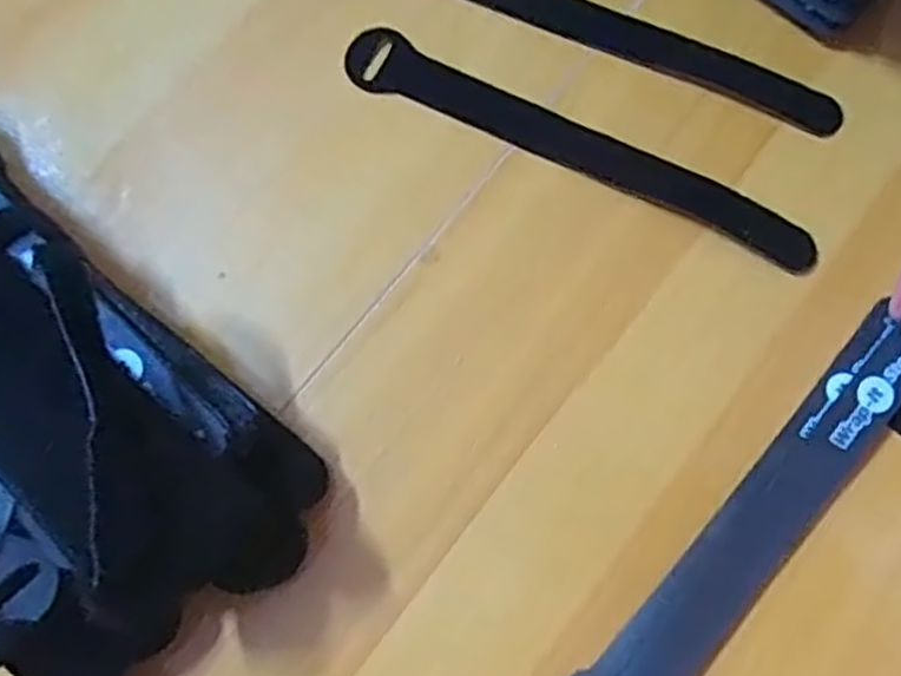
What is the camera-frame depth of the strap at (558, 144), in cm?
33.7
